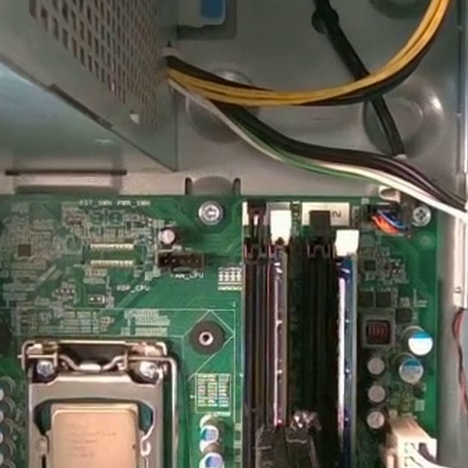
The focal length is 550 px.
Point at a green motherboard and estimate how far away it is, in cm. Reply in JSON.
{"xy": [128, 297], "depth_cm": 19.2}
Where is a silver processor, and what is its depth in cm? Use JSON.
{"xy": [95, 449], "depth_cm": 18.7}
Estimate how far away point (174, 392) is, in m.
0.189
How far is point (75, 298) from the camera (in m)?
0.192
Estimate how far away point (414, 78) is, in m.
0.200
